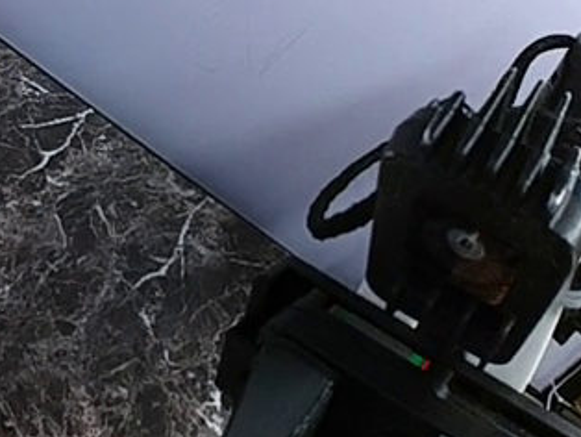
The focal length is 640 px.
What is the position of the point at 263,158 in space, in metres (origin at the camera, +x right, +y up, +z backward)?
(-0.033, 0.073, -0.771)

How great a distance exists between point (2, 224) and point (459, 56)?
1.615ft

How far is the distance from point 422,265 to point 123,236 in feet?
1.651

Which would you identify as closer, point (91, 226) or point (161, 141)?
point (91, 226)

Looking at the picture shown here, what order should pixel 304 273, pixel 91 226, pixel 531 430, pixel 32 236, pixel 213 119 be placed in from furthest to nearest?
pixel 213 119, pixel 91 226, pixel 32 236, pixel 304 273, pixel 531 430

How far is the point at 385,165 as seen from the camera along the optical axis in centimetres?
10.6

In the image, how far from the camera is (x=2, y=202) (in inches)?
20.63

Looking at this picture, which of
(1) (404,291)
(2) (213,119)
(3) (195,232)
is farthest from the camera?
(2) (213,119)

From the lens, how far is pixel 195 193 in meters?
0.710

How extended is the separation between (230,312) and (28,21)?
0.500m

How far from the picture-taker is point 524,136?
9.5 centimetres

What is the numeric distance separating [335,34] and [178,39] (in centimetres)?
19.4

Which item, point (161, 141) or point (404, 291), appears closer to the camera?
point (404, 291)

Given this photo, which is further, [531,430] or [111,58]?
[111,58]

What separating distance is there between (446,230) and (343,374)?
5.6 cm

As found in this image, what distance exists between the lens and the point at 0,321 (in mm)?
436

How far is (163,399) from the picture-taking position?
1.561ft

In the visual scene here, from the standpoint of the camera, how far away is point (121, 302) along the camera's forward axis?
52.5 centimetres

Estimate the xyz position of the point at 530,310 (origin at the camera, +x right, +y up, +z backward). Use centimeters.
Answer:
(4.3, -1.7, -10.9)

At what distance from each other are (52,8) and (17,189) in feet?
1.117

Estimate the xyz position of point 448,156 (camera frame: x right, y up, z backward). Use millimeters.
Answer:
(25, 9, -97)

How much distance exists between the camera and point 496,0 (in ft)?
2.051

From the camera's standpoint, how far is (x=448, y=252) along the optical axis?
0.363ft
